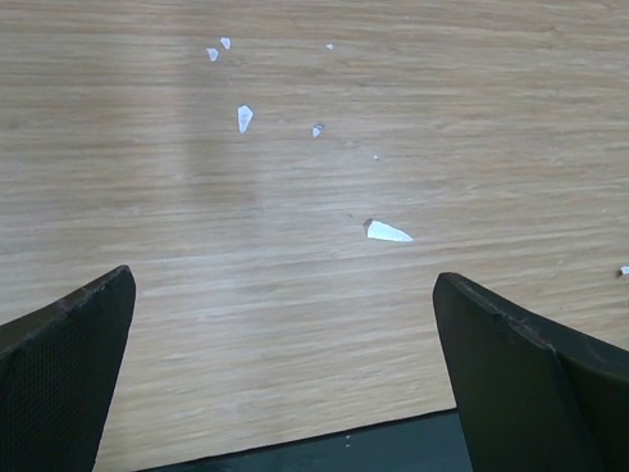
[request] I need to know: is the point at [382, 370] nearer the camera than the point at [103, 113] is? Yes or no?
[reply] no
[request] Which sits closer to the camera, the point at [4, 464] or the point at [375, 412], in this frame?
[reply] the point at [4, 464]
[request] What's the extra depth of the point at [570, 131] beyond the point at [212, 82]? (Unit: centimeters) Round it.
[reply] 9 cm
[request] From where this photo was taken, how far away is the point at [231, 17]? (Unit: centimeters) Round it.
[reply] 29 cm
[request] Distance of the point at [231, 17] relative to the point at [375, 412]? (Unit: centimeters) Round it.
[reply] 29 cm
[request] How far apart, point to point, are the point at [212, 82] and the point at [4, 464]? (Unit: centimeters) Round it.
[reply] 25 cm
